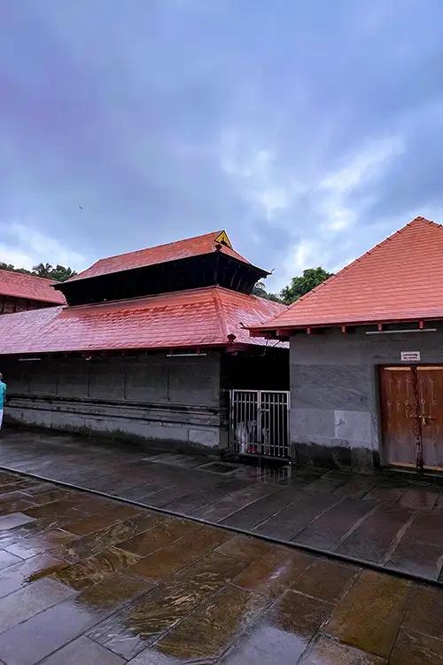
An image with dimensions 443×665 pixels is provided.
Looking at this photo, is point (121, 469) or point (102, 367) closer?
point (121, 469)

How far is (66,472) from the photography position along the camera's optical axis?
22.9 feet

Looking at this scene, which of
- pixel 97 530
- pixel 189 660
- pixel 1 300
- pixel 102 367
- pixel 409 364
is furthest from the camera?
pixel 1 300

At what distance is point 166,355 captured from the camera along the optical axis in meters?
9.59

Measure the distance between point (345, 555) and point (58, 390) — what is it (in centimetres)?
1023

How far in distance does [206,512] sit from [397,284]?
16.7 feet

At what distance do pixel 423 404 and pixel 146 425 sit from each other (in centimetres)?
623

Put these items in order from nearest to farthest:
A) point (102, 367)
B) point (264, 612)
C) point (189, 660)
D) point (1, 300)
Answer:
point (189, 660) → point (264, 612) → point (102, 367) → point (1, 300)

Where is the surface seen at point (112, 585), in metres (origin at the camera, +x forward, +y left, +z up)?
(3.26, 0.91, -2.11)

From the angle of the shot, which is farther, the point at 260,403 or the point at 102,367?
the point at 102,367

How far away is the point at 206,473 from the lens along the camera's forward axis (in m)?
7.05

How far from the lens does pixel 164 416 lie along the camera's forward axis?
31.1 ft

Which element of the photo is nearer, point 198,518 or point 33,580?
point 33,580

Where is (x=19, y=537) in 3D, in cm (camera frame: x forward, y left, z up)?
(421, 217, -221)

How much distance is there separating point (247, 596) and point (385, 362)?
4808mm

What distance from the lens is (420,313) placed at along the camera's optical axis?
6.02 metres

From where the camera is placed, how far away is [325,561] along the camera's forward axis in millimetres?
3727

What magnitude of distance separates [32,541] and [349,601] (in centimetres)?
318

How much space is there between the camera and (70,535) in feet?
14.1

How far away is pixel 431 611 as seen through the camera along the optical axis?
9.57 feet

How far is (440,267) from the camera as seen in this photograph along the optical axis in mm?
6980

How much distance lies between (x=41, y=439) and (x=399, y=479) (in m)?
8.63

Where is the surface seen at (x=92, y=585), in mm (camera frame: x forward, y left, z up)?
(3264, 1076, -2111)
